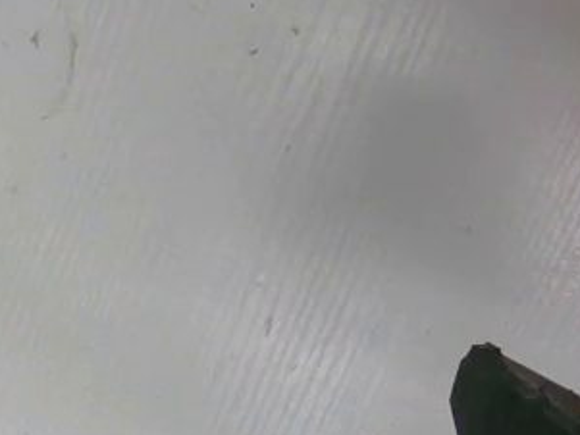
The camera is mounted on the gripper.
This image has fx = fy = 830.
### From the camera, how far is the spot at pixel [498, 272]?
301 mm

### what depth is the spot at pixel [110, 253] at
329 mm

### How far is the spot at pixel [195, 434] from me, looking through this camera?
338 mm

### What depth does the camera see the spot at pixel [106, 426] at?
345 mm

### How far away does the spot at pixel [380, 104] sit from the point where this was shot?
298 mm

### I'm wondering how far the spot at pixel [369, 56] is from the spot at pixel [195, 434].
166 mm

